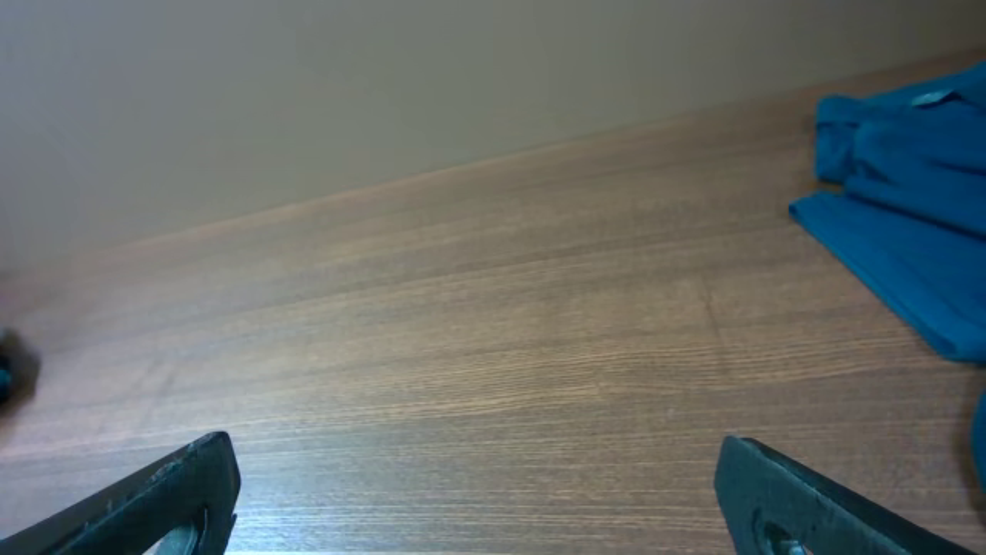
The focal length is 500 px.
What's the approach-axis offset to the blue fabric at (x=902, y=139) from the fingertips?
Looks like 0.290 m.
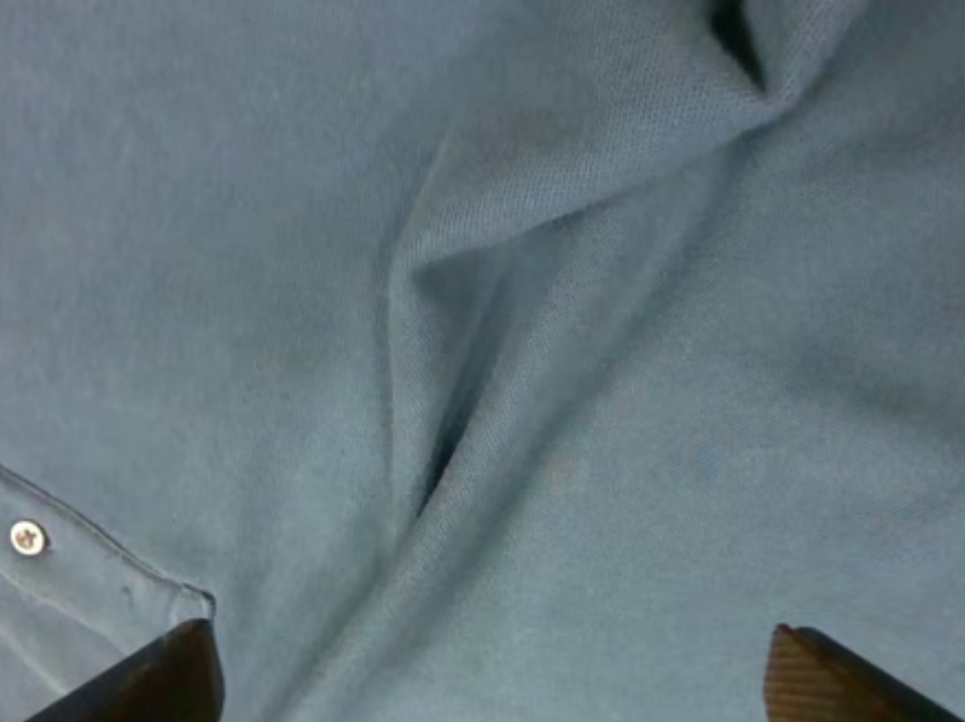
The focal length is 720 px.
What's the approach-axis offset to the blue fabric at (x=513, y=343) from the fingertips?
Looks like 0.109 m.
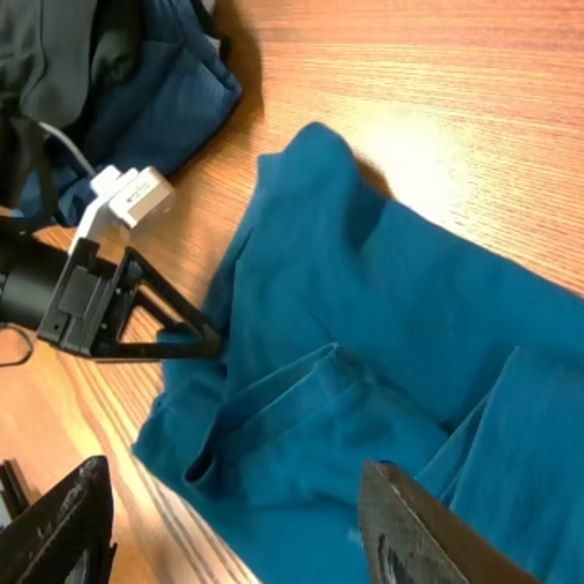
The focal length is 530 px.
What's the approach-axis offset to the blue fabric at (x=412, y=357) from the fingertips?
Looks like 0.173 m.
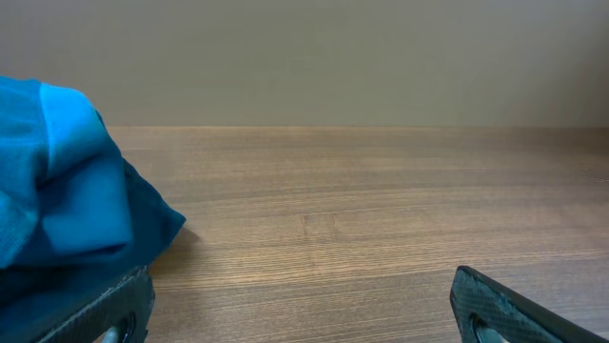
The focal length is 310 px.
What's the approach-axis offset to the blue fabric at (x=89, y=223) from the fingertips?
Looks like 0.093 m.
